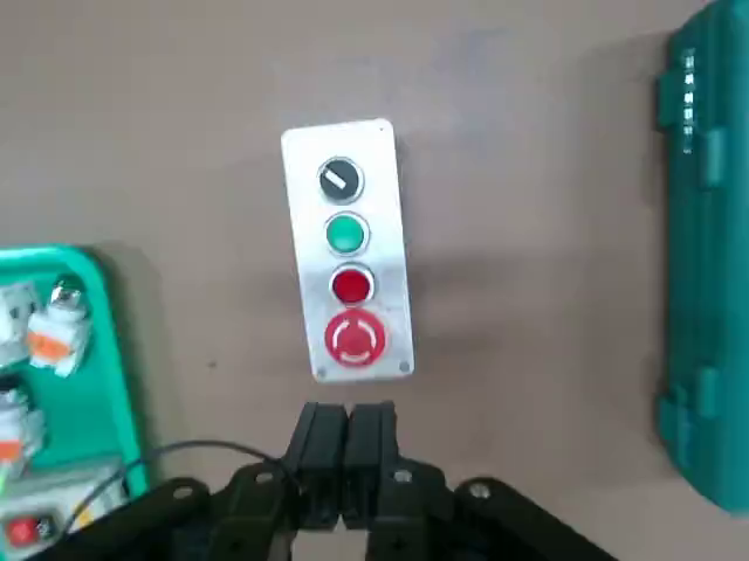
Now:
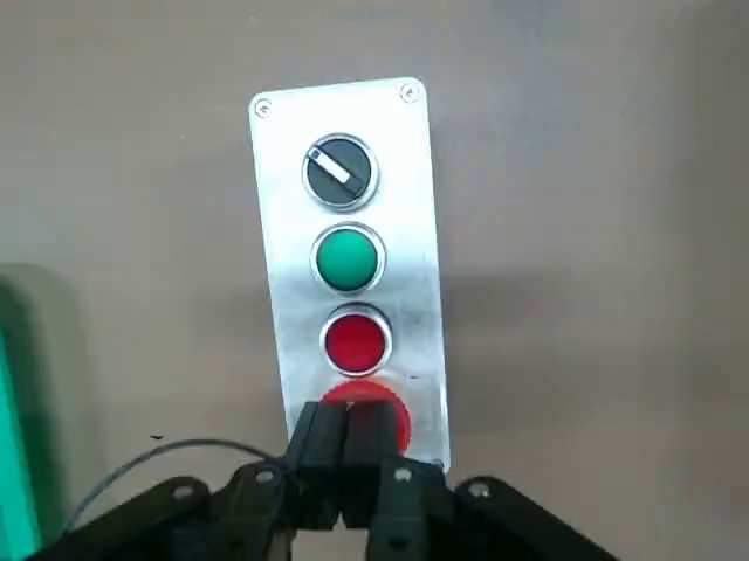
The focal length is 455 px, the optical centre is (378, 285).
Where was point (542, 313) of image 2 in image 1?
[482, 272]
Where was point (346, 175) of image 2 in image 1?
[344, 183]
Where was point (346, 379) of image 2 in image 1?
[345, 309]
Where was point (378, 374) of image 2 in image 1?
[366, 306]
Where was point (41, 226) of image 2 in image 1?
[128, 216]
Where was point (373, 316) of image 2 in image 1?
[363, 270]
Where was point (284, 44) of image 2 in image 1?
[299, 86]
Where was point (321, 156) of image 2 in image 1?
[328, 172]
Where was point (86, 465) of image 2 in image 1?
[161, 387]
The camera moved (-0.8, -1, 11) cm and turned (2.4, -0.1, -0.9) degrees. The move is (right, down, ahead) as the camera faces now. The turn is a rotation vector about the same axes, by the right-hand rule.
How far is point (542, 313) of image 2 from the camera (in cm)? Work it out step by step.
In image 1: (482, 272)
Lens distortion: small
Corrected for the turn = (482, 272) rotated by (-2.4, 0.1, 0.9) degrees = (483, 293)
Parallax in x = 483 - 542 = -59 px
Pixels from centre = 483 - 378 = 105 px
Depth = (focal length * move right - pixels from centre * move ahead) / parallax = (455 * (-0.8) - 105 * 11) / (-59) = (-364 - 1155) / (-59) = -1519 / (-59) = 25.7 cm
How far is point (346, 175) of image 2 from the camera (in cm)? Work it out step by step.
In image 1: (344, 183)
Lens distortion: small
Corrected for the turn = (344, 183) rotated by (-2.4, 0.1, 0.9) degrees = (347, 202)
Parallax in y = 202 - 175 = 27 px
Pixels from centre = 202 - 285 = -83 px
Depth = (focal length * move down - pixels from centre * move ahead) / parallax = (455 * (-1) - (-83) * 11) / 27 = (-455 - (-913)) / 27 = 458 / 27 = 17.0 cm
